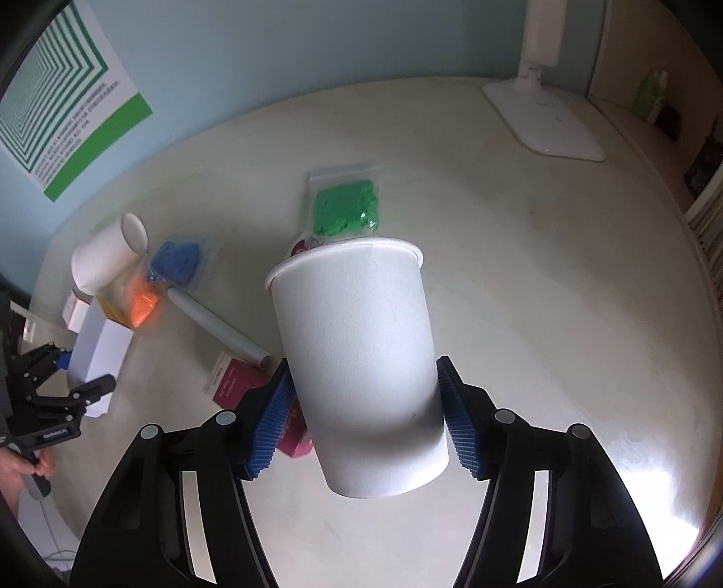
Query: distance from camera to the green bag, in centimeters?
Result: 18.5 centimetres or so.
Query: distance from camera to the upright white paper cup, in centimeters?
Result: 8.3 centimetres or so.
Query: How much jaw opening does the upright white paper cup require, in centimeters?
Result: Something like 5.1 centimetres.
